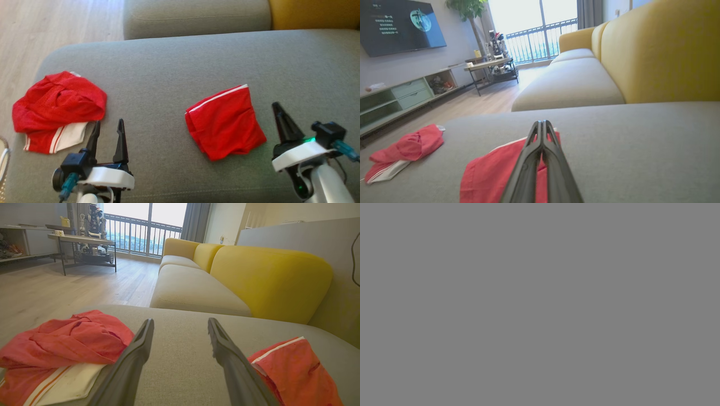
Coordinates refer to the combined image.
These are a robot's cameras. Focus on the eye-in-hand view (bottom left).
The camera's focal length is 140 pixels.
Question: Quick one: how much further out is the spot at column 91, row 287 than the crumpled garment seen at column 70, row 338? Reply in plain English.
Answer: Compared with the crumpled garment seen at column 70, row 338, the spot at column 91, row 287 is farther from the lens by 1.17 meters.

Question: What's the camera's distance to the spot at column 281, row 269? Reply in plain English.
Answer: The distance from the camera to the spot at column 281, row 269 is 0.65 meters.

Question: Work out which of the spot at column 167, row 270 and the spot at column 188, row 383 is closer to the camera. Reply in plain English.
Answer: Weighing the spot at column 167, row 270 against the spot at column 188, row 383 for camera distance, the nearer is the spot at column 188, row 383.

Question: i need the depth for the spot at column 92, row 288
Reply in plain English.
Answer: The estimated depth of the spot at column 92, row 288 from the camera is 1.37 meters.

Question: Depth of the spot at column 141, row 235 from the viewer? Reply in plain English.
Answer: The image puts the spot at column 141, row 235 at a depth of 2.97 meters.

